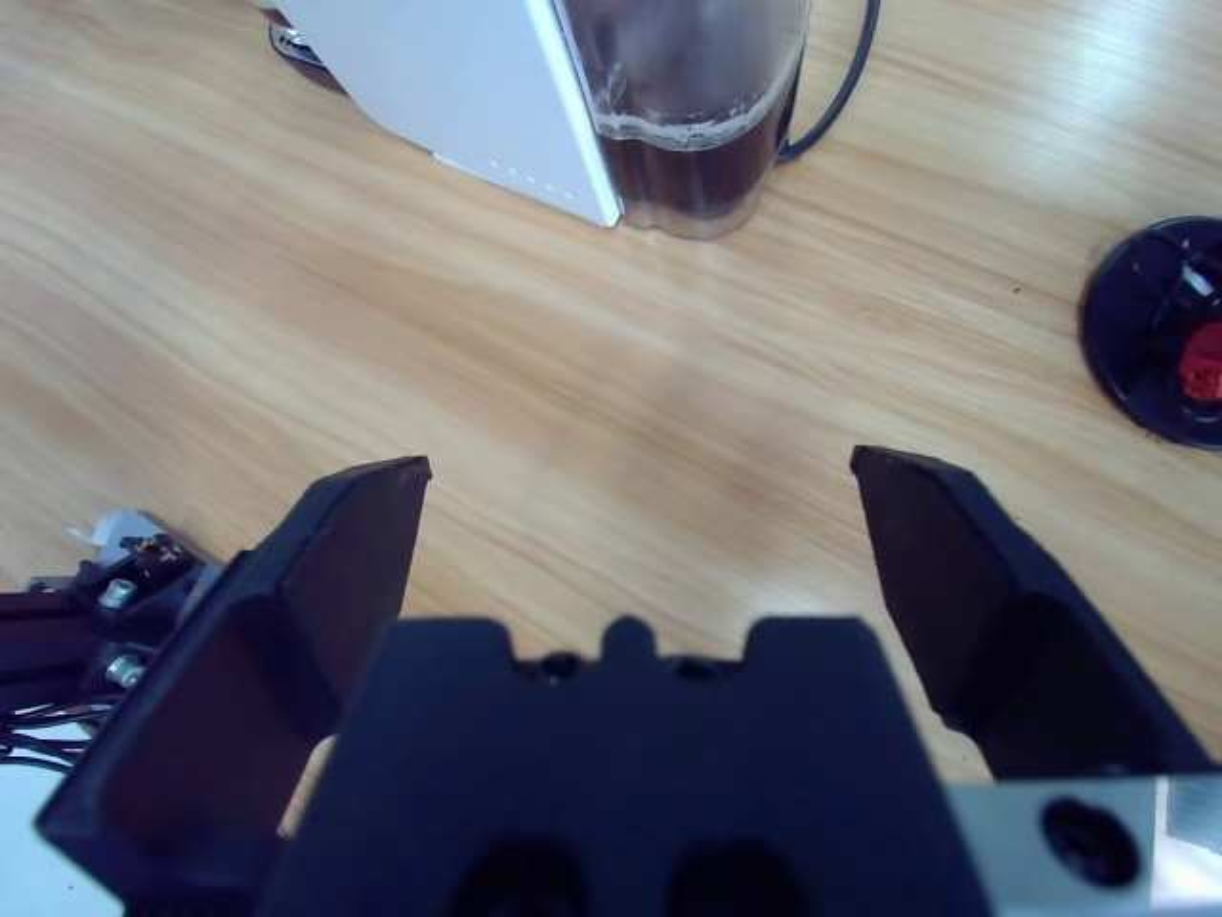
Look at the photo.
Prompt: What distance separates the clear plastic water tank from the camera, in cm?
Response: 21.0 centimetres

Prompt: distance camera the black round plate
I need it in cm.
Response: 25.2 centimetres

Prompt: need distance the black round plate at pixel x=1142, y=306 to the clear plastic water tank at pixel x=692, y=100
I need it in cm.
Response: 22.3 centimetres

